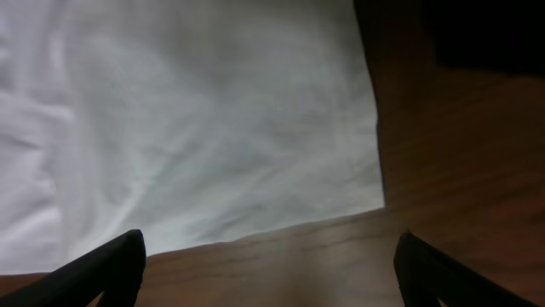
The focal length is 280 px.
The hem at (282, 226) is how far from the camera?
17.5 cm

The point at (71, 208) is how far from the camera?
18.0 cm

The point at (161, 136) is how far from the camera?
15.3 cm

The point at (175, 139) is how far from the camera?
15.4 cm

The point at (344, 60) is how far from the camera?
13.3 cm

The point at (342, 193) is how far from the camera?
16.3 cm

